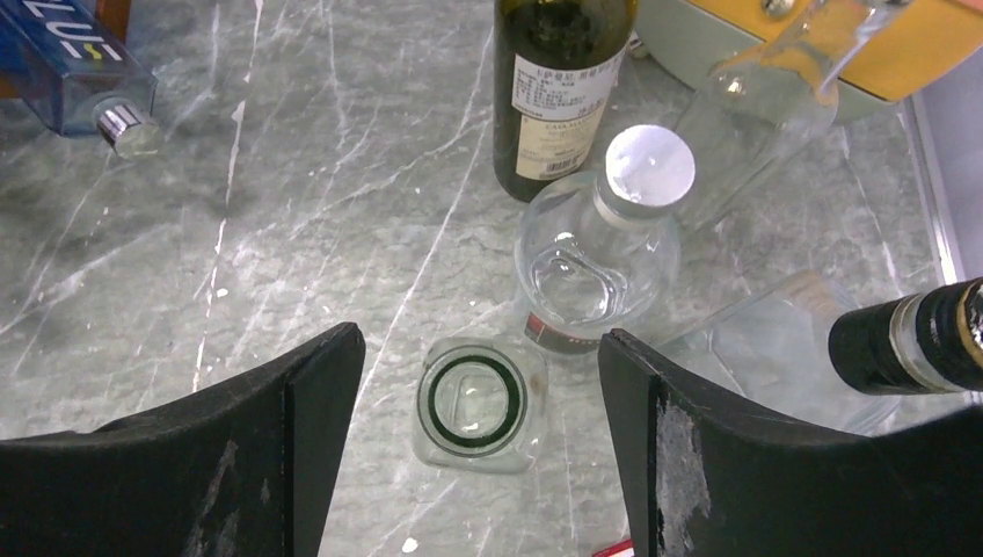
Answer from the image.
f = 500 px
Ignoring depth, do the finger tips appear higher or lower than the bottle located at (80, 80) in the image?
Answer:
In the image, the finger tips appear lower than the bottle located at (80, 80).
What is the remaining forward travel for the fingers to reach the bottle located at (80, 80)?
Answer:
Close to 23.4 cm.
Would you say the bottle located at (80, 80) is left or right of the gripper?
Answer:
Left for the bottle located at (80, 80).
